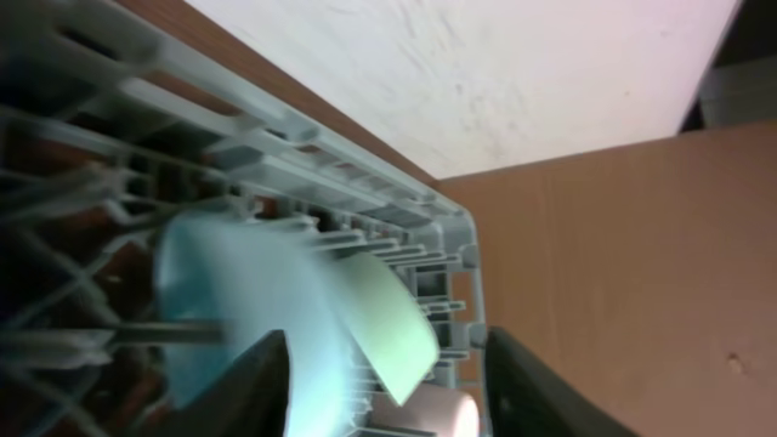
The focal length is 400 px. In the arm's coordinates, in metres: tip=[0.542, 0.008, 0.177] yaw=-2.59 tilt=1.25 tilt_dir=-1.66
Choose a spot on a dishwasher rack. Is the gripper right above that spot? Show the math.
Dishwasher rack: at (128, 151)
Spot straight below the gripper: (40, 374)
Error right in the picture ≈ -0.003 m
Error up in the picture ≈ 0.109 m
Picture right, in the arm's axes = (cos(yaw), sin(yaw)) = (cos(-2.59), sin(-2.59)) = (-0.852, -0.524)
Picture up, in the arm's axes = (-sin(yaw), cos(yaw)) = (0.524, -0.852)
Move = error right · picture right + error up · picture up = -0.003 · (-0.852, -0.524) + 0.109 · (0.524, -0.852) = (0.060, -0.091) m
Target = tip + move = (0.542, 0.008) + (0.060, -0.091) = (0.602, -0.083) m
Length of the move = √(0.060² + (-0.091)²) = 0.109 m
Lined up (within 0.02 m)? 0.109 ≥ 0.02, so no
